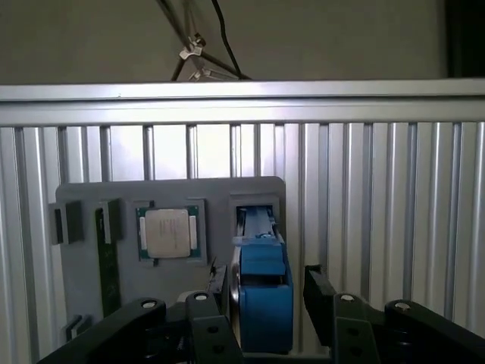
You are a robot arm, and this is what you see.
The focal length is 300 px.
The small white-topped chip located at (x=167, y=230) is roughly 38 mm across.
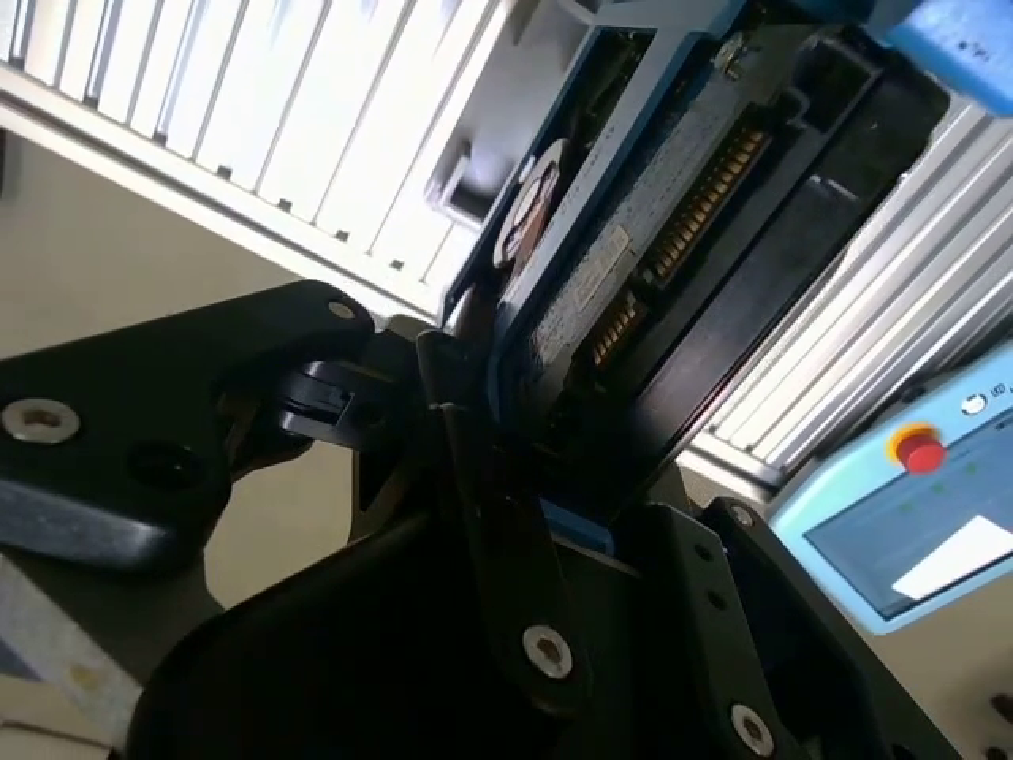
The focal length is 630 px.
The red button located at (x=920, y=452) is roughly 29 mm across.
